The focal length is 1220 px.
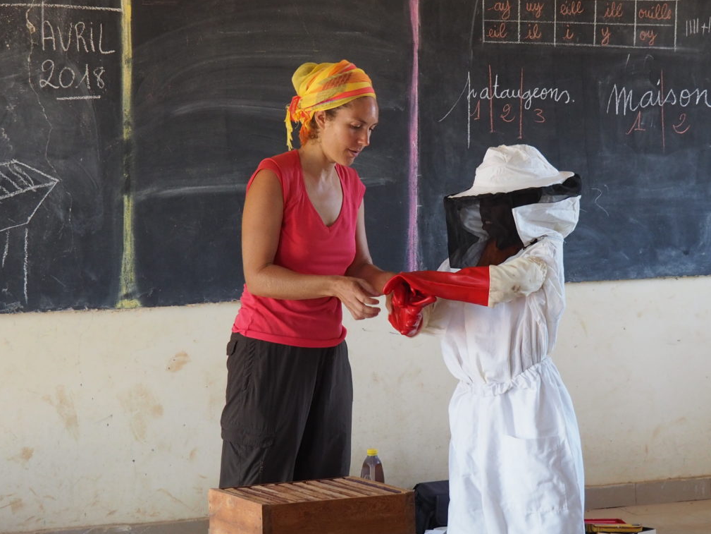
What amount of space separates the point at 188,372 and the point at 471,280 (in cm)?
155

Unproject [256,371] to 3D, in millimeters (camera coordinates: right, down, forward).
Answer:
(-249, 262, 3074)

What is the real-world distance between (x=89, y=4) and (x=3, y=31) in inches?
12.0

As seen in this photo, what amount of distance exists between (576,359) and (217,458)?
1508 mm

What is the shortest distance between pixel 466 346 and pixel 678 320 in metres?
1.89

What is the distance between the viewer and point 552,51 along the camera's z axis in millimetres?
4867

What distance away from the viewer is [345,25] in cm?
460

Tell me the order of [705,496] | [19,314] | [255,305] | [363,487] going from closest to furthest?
[363,487] < [255,305] < [19,314] < [705,496]

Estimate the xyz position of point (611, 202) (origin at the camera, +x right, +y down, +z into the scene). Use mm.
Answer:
(1046, -265, 4977)

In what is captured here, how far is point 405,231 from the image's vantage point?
15.5 feet

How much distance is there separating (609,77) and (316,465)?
96.3 inches

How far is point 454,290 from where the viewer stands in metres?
3.32

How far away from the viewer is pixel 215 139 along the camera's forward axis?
449cm

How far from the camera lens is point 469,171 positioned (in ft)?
15.7

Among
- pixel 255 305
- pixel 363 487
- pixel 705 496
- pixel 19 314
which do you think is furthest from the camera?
pixel 705 496

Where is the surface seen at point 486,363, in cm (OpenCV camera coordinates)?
(37, 28, 347)

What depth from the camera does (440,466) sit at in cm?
481

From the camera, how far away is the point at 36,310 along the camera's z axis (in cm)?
432

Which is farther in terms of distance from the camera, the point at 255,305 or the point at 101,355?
the point at 101,355

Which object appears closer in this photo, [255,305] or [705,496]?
[255,305]

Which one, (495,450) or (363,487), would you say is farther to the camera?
(495,450)

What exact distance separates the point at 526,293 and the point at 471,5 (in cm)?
177

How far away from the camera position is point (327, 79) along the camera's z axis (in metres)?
3.13
